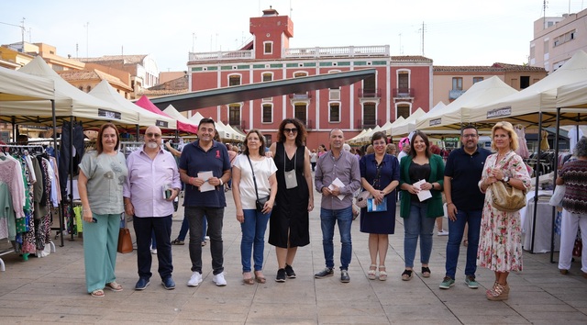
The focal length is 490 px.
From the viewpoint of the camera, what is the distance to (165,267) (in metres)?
5.02

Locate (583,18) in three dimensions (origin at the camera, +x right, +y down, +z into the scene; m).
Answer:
(23.45, -11.60, 39.56)

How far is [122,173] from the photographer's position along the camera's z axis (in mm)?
4848

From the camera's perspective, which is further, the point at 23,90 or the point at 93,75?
the point at 93,75

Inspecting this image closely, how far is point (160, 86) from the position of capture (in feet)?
175

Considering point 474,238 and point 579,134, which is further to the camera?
point 579,134

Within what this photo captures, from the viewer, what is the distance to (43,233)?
626 cm

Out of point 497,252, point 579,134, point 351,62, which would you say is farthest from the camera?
point 351,62

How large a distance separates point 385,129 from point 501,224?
1517cm

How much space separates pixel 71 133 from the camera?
7.61m

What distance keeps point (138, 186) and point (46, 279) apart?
1.53m

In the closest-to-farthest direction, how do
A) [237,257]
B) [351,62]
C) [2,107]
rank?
[237,257], [2,107], [351,62]

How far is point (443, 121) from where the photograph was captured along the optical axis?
10.2m

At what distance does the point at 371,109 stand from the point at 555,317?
4035 cm

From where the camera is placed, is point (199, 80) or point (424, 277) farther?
point (199, 80)

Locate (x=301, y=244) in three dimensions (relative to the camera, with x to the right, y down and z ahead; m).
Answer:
(0.08, 0.89, 5.32)

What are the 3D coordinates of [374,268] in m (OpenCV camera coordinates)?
(0.91, 1.19, 5.51)

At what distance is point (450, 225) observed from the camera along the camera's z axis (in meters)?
5.18

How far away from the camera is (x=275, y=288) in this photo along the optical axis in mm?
5051

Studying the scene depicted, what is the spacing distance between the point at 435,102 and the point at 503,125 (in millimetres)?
40158

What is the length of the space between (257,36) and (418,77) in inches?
594

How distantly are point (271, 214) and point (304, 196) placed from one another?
0.43 m

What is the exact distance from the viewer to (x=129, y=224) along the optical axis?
9328mm
